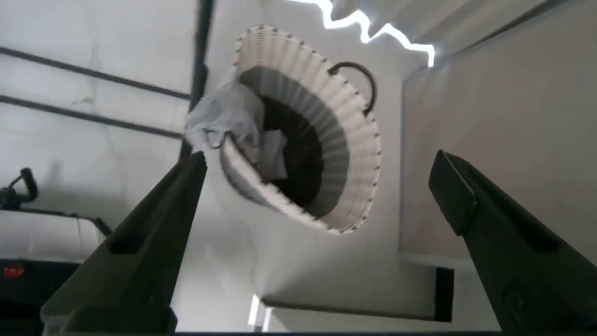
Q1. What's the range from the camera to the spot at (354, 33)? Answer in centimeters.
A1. Approximately 138.7 cm.

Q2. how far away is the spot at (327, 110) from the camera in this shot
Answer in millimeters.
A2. The camera is 892 mm from the spot at (327, 110).

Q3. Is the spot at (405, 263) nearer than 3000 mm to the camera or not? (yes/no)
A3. Yes

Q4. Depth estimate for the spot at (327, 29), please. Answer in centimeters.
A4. Somewhere near 133.5 cm.

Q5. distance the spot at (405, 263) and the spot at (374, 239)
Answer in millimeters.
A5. Best guess: 182 mm.

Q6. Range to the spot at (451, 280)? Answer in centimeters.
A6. The camera is 124.9 cm from the spot at (451, 280).

